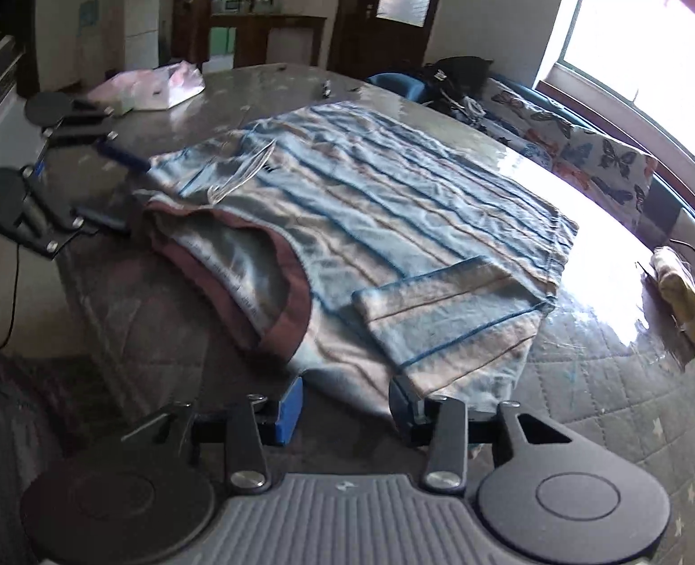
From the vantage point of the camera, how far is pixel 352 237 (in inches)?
10.60

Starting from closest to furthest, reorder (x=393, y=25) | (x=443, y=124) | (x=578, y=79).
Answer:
(x=443, y=124) < (x=578, y=79) < (x=393, y=25)

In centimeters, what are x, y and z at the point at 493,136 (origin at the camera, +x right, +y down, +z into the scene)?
(78.0, -79.2, 154.8)

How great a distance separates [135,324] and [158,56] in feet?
16.384

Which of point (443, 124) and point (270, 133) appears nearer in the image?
point (270, 133)

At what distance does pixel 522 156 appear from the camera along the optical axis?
1.835ft

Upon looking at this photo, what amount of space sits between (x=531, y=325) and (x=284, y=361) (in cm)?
18.3

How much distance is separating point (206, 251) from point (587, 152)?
6.443 ft

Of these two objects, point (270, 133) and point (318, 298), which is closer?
point (318, 298)

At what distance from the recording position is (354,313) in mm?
217

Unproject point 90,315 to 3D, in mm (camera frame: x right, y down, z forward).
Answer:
(-180, 20, 183)

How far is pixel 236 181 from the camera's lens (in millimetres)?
300

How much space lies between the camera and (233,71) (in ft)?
2.178

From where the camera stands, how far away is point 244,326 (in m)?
0.198

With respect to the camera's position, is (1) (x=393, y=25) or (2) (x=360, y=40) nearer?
(1) (x=393, y=25)

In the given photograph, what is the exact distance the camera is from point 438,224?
0.316 m

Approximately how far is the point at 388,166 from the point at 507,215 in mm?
155

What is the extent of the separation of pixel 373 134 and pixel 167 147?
287 millimetres

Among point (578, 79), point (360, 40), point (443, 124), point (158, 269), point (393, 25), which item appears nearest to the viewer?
point (158, 269)

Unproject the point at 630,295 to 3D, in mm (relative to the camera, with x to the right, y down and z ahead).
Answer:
(372, 10, 320)

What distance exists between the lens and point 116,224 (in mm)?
221

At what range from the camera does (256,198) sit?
27.8 centimetres

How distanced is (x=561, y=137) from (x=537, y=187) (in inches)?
58.18
